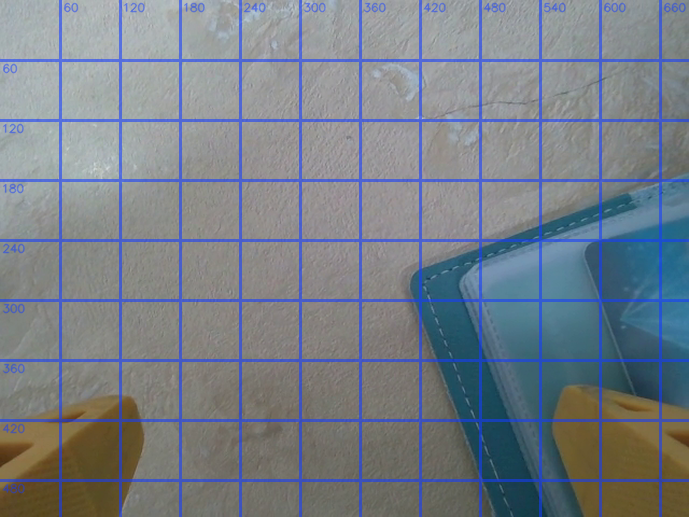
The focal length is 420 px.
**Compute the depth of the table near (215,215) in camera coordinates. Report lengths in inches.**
4.9

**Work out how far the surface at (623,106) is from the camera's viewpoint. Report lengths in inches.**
4.3

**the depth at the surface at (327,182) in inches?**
4.7

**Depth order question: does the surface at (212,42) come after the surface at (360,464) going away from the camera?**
yep

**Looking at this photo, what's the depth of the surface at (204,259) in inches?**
4.8

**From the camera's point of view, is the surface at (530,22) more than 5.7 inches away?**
nope

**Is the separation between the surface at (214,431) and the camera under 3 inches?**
nope

